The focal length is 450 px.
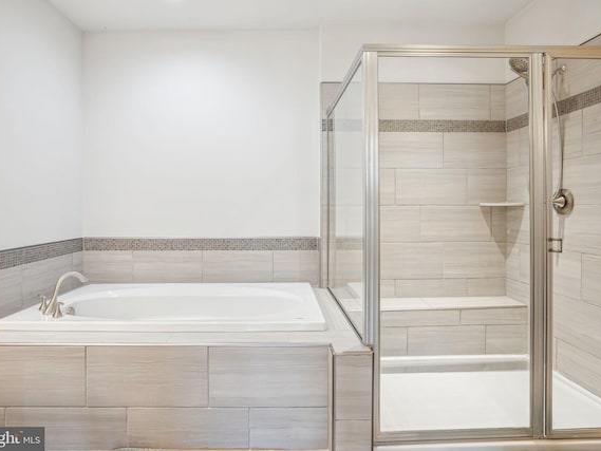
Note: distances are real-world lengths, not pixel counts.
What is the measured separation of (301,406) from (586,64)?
199cm

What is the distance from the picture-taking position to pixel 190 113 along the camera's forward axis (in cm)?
339

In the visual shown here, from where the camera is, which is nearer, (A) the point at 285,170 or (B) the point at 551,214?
(B) the point at 551,214

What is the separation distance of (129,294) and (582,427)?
2740mm

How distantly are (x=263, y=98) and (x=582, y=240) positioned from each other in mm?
2312

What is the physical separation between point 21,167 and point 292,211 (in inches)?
68.9

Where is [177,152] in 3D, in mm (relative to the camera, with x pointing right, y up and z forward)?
(-915, 545, 3402)

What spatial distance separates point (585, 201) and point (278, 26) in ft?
7.81

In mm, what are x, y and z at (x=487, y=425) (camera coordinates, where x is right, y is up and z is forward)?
(829, -885, 1990)

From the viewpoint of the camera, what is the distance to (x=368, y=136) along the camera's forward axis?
196 centimetres

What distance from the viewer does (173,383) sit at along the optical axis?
2071 millimetres

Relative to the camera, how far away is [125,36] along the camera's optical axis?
339 centimetres

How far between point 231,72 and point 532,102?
218 cm

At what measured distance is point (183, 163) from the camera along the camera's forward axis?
340cm

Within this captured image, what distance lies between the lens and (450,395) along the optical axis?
6.58 feet

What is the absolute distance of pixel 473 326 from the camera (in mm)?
1959

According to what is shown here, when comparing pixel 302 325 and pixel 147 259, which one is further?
pixel 147 259

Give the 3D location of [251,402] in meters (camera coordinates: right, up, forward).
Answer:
(-0.22, -0.81, 2.08)

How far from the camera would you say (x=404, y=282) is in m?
1.99

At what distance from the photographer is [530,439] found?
196 centimetres

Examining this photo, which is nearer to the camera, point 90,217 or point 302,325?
point 302,325
